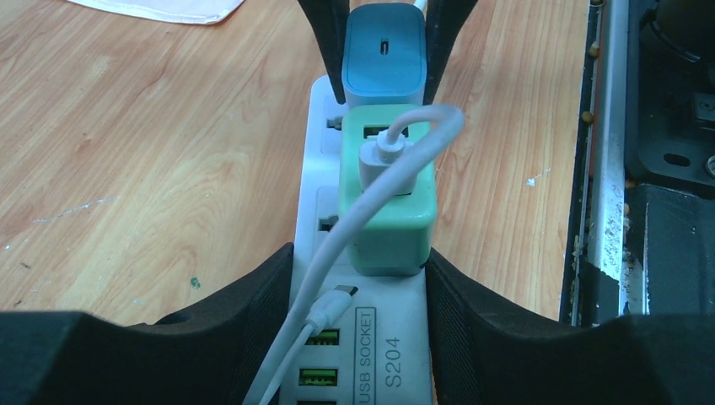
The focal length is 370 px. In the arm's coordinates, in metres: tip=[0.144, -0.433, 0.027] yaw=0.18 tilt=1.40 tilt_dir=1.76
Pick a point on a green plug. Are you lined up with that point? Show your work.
Green plug: pixel (388, 249)
Where the gripper would land if it went straight down: (362, 251)
Gap right in the image ≈ 0.012 m
Gap up in the image ≈ -0.018 m
Image right, in the arm's axes = (cos(yaw), sin(yaw)) = (cos(0.18), sin(0.18)) = (0.984, 0.179)
Image up, in the arm's axes = (-sin(yaw), cos(yaw)) = (-0.179, 0.984)
Move = gap right × image right + gap up × image up = 0.012 × (0.984, 0.179) + (-0.018) × (-0.179, 0.984) = (0.015, -0.016) m
Target = tip + move = (0.144, -0.433) + (0.015, -0.016) = (0.159, -0.449) m
Length of the move = √(0.015² + (-0.016)²) = 0.022 m
Lined up (within 0.02 m)? 0.022 ≥ 0.02, so no
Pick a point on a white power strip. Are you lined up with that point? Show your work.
White power strip: pixel (379, 360)
Where the gripper would land if it went straight down: (362, 251)
Gap right in the image ≈ 0.007 m
Gap up in the image ≈ -0.043 m
Image right, in the arm's axes = (cos(yaw), sin(yaw)) = (cos(0.18), sin(0.18)) = (0.984, 0.179)
Image up, in the arm's axes = (-sin(yaw), cos(yaw)) = (-0.179, 0.984)
Move = gap right × image right + gap up × image up = 0.007 × (0.984, 0.179) + (-0.043) × (-0.179, 0.984) = (0.015, -0.041) m
Target = tip + move = (0.144, -0.433) + (0.015, -0.041) = (0.159, -0.474) m
Length of the move = √(0.015² + (-0.041)²) = 0.044 m
Lined up (within 0.02 m)? 0.044 ≥ 0.02, so no
